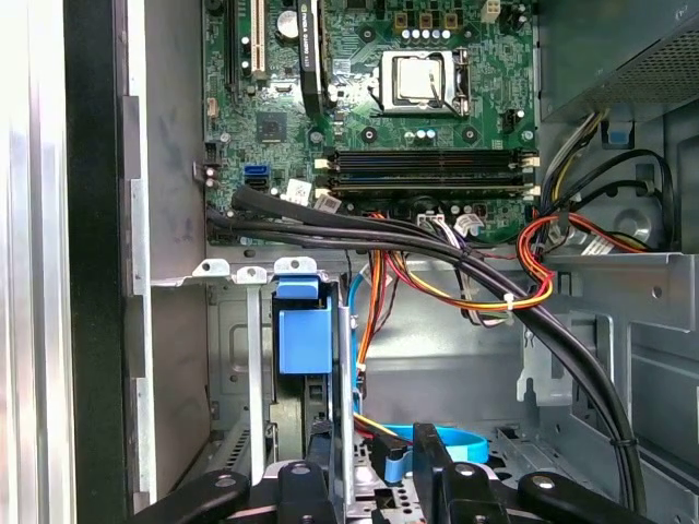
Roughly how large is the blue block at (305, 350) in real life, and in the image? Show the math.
Physical size ≈ 2.6 cm
Edges: (305, 310), (305, 373)
Apparent size = 373 - 310 = 63 px
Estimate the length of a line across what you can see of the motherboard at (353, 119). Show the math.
Physical size ≈ 24.4 cm
Edges: (206, 119), (536, 121)
Apparent size = √((536 - 206)² + (121 - 119)²) = 330 px
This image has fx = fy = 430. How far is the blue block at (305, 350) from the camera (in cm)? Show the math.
Depth = focal length × physical size / apparent size = 430 × 2.6 / 63 = 17.7 cm
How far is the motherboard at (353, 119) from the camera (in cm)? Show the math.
Depth = focal length × physical size / apparent size = 430 × 24.4 / 330 = 31.8 cm
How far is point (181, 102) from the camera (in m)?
0.270
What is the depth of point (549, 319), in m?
0.234
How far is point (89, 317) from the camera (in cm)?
15.7
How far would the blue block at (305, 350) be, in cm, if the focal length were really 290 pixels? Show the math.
Depth = focal length × physical size / apparent size = 290 × 2.6 / 63 = 12.0 cm
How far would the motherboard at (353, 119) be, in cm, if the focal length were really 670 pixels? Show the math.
Depth = focal length × physical size / apparent size = 670 × 24.4 / 330 = 49.5 cm
